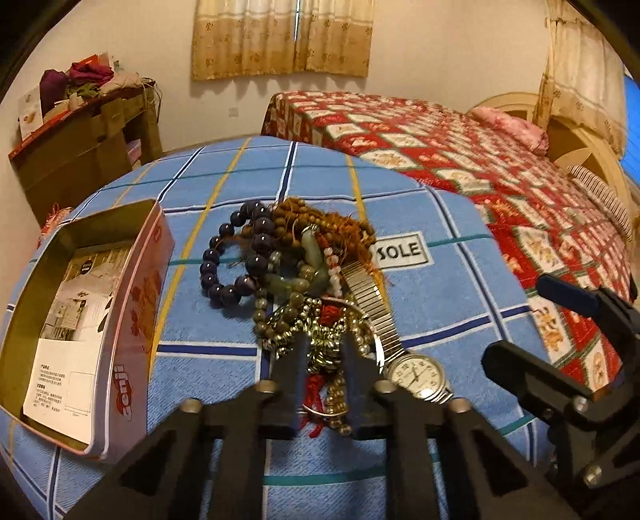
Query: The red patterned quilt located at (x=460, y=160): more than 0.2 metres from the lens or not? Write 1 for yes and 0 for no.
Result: 1
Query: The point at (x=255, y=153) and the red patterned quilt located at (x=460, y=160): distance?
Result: 0.399 metres
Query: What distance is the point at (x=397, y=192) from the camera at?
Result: 0.244 metres
